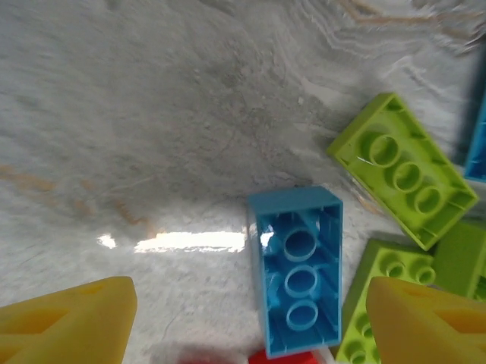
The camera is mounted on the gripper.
Q: How far is the blue plastic brick at (298,269) from the end effector fingertips? Use mm. Number only.
A: 27
